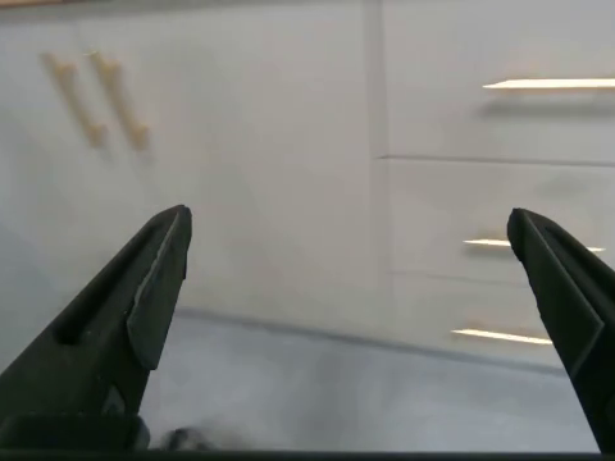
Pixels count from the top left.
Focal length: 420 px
**Distance from camera: which is greater, the drawers seen at (x=556, y=191) or the surface at (x=141, y=110)?**
surface at (x=141, y=110)

**What's the camera depth reading for the surface at (x=262, y=279) in mm? Number only.**
852

**Estimate how far from the lens the surface at (x=144, y=181) is. Measure in mm. Number only.**
734

**Depth-wise, which is further back, the surface at (x=232, y=187) or the surface at (x=286, y=81)?**
surface at (x=232, y=187)

**How far from the drawers seen at (x=556, y=191) is the surface at (x=286, y=81) in mm? Number only.**
376

**Taking depth into account, what's the distance between the surface at (x=262, y=279) and the surface at (x=144, y=181) in mm? Number only.**
291

